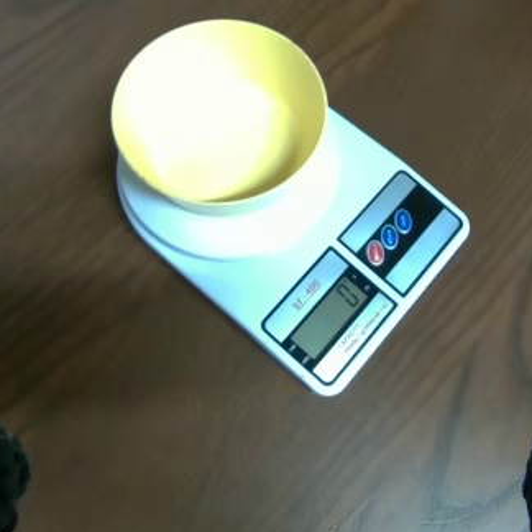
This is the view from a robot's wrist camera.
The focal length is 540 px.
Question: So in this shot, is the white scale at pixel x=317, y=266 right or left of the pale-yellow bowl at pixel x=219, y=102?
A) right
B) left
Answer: A

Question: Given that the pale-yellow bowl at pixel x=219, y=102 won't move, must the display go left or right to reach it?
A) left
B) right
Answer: A

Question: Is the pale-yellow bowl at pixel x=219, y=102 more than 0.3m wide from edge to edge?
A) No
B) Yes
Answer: A

